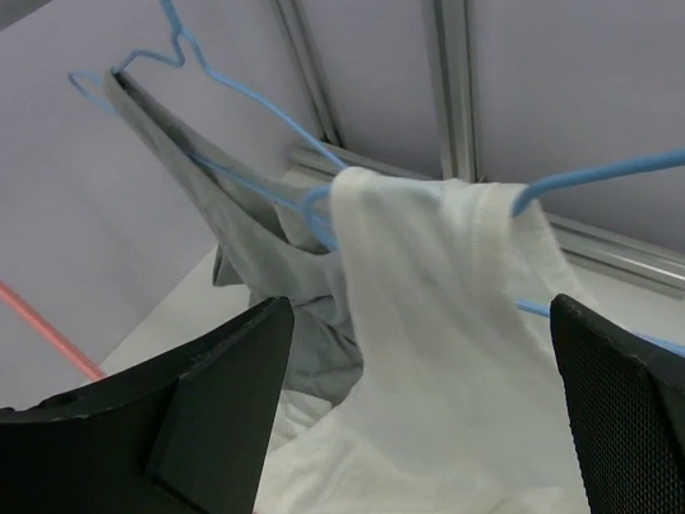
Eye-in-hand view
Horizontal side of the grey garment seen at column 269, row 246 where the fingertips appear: right
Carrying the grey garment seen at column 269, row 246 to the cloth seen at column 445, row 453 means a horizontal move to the right in the frame.
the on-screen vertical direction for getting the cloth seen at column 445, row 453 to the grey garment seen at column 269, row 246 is up
